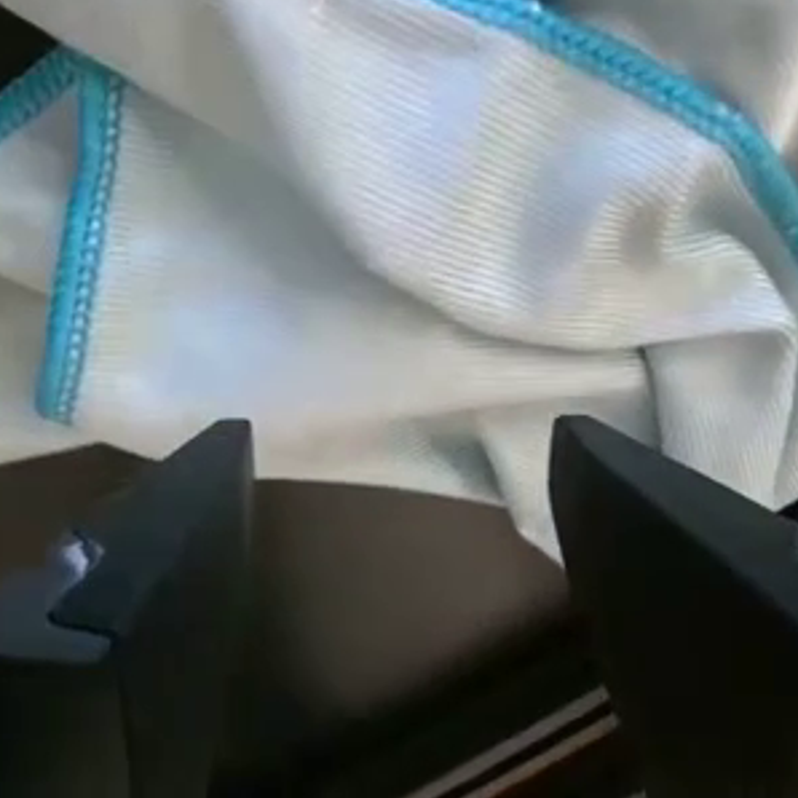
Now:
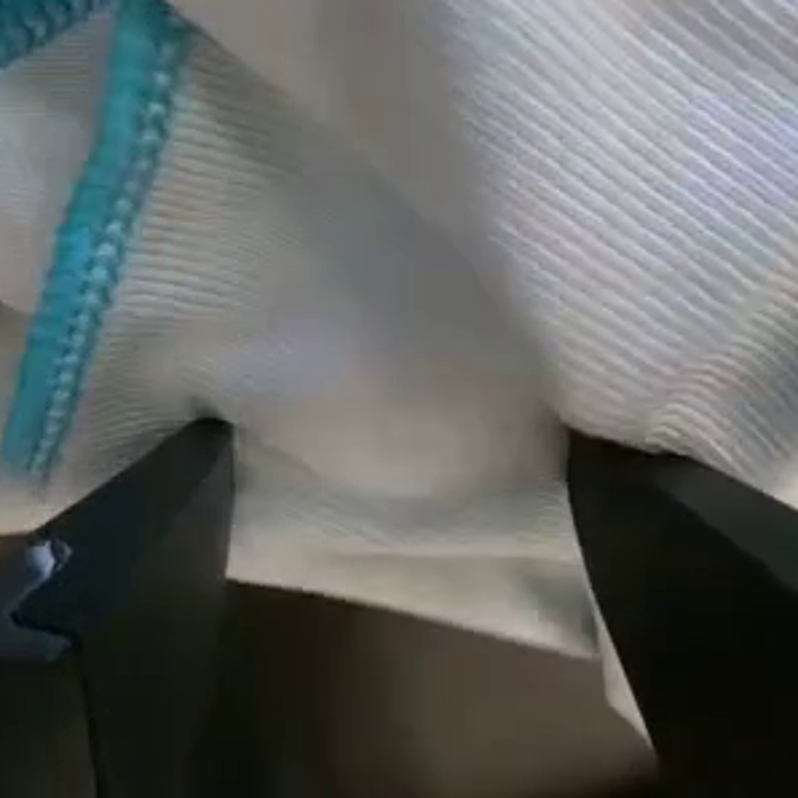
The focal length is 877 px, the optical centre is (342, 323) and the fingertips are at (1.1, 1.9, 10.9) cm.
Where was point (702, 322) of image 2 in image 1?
[459, 219]
